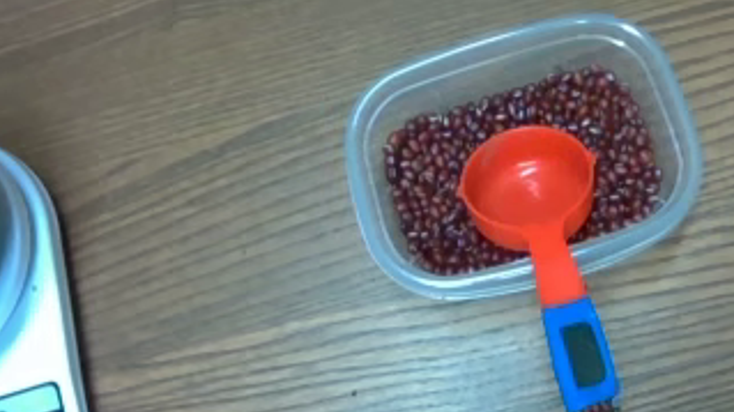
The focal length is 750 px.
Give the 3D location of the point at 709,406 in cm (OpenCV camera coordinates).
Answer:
(17.4, 10.2, 36.0)

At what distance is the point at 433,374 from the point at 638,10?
0.784 feet

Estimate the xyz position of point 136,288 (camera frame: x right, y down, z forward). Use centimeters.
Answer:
(-12.9, 4.7, 44.5)

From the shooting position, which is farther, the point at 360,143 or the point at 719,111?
the point at 719,111

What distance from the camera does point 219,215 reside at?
0.446 meters

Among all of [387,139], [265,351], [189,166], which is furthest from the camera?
[189,166]

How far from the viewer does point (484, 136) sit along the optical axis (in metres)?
0.391

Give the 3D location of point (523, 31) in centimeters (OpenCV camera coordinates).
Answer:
(7.5, -8.3, 34.9)

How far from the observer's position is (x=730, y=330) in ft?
1.201

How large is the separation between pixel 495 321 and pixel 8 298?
10.16 inches

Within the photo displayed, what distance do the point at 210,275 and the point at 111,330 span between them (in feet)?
0.210

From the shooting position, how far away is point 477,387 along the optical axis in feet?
1.274

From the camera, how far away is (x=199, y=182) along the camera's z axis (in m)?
0.454

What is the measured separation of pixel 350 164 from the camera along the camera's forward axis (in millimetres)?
355

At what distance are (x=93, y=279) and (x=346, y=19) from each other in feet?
0.698

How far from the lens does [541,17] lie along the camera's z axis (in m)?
0.432

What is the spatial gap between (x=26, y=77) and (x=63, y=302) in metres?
0.156

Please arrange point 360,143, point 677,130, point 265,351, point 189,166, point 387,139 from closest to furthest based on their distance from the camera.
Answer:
point 677,130 < point 360,143 < point 387,139 < point 265,351 < point 189,166

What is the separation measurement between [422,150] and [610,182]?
0.325 feet

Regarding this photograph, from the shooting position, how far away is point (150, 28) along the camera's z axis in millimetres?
488

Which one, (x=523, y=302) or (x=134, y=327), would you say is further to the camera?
(x=134, y=327)

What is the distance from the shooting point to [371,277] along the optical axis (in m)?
0.416

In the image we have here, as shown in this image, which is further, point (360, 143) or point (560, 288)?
point (360, 143)
